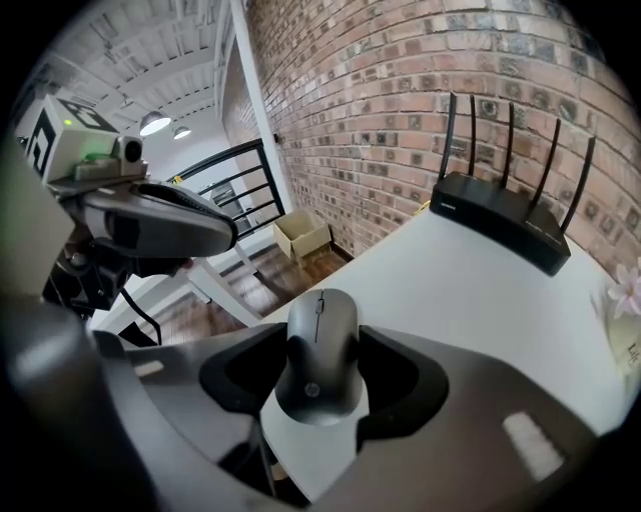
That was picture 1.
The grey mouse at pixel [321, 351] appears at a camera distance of 8.9 cm.
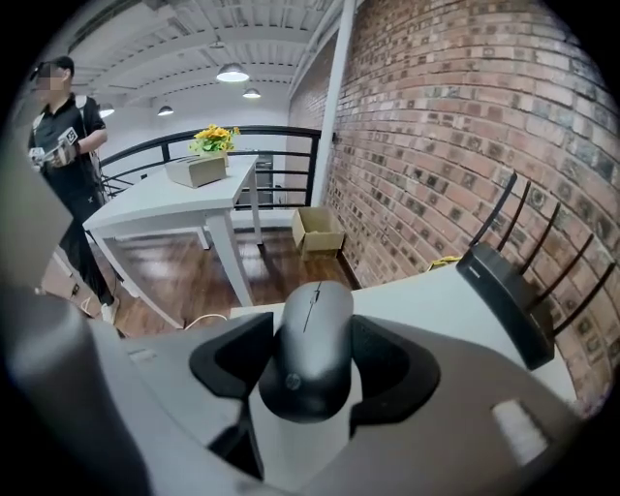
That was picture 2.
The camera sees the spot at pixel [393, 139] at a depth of 58.3 cm.
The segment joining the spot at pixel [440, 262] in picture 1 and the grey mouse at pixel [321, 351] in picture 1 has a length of 16.5 cm.
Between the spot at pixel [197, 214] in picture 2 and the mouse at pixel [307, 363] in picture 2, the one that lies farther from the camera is the spot at pixel [197, 214] in picture 2.
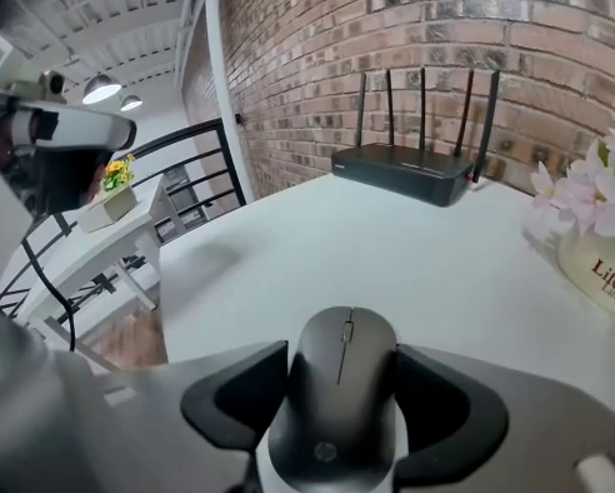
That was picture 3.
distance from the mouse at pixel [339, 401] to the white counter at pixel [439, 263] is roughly 15.1 cm
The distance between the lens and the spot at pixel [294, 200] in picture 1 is 154.8 cm.
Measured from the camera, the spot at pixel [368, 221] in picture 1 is 78.6 cm away.
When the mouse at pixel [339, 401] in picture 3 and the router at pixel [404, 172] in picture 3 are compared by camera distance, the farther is the router.
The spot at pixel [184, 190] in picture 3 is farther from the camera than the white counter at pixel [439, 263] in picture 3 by 128.7 cm.
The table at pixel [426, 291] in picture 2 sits 16.3 cm from the camera.
